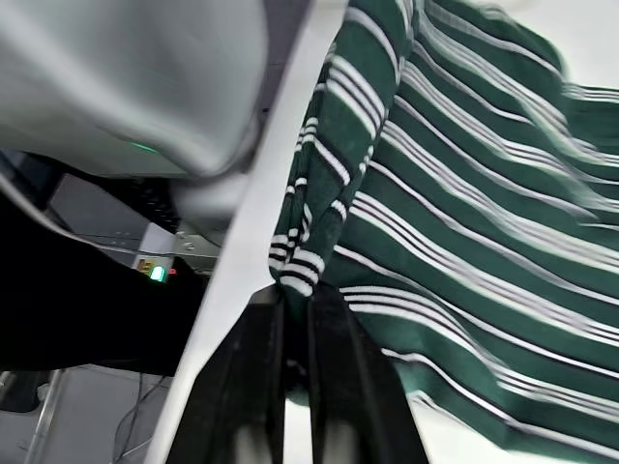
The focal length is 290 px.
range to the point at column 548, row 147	0.18m
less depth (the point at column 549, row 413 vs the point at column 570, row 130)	The point at column 549, row 413
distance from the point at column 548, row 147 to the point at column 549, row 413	0.15m
